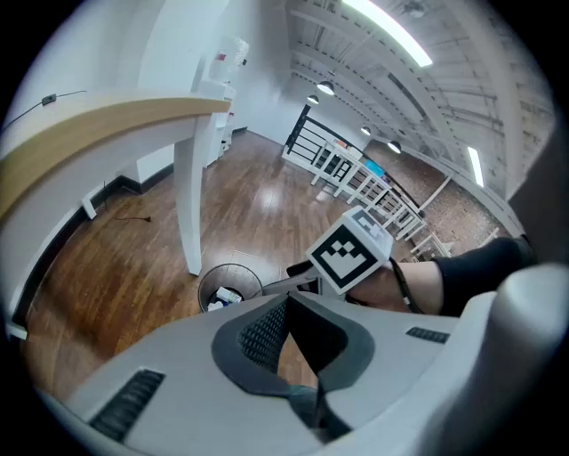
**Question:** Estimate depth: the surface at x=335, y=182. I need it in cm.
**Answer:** 287.3 centimetres

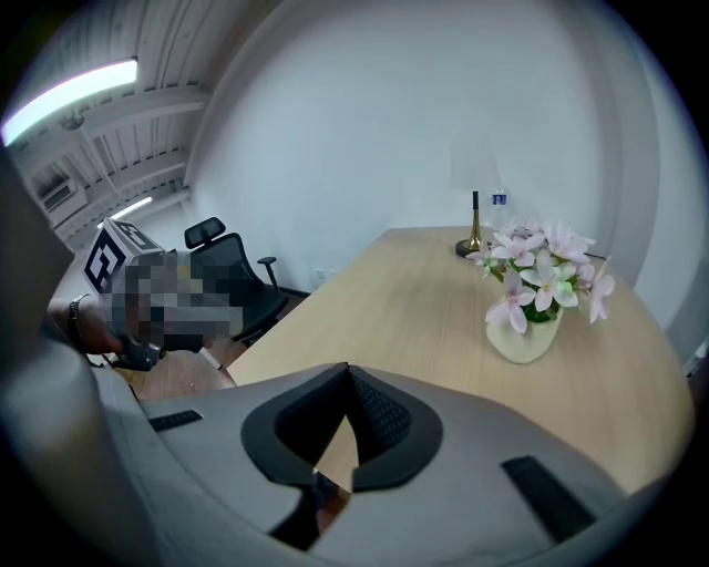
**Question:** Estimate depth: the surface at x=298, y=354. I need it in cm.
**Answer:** 31.5 centimetres

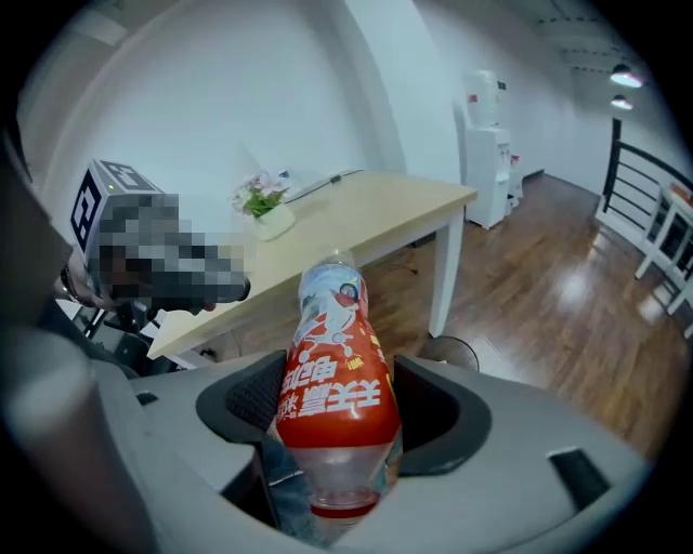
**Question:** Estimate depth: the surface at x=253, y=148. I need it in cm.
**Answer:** 81.1 centimetres

